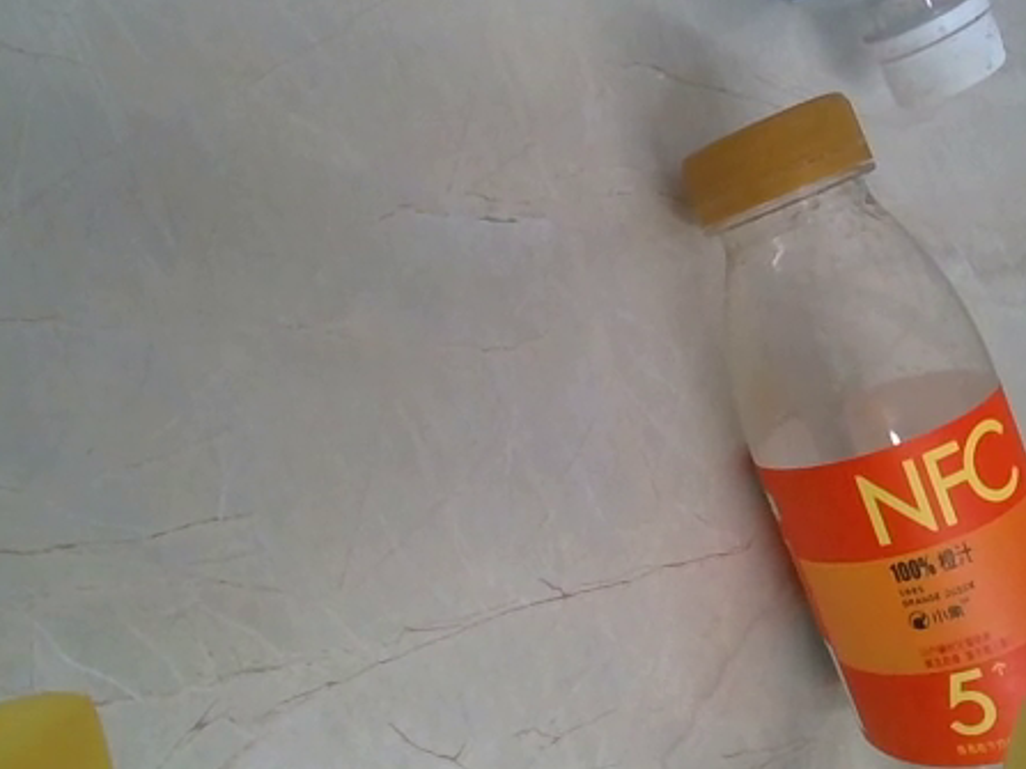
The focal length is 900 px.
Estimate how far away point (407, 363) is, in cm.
17.1
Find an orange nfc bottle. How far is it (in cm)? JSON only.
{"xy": [871, 402], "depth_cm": 19.5}
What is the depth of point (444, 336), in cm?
17.7
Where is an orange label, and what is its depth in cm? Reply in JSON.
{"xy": [921, 540], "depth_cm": 18.8}
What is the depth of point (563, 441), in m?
0.192
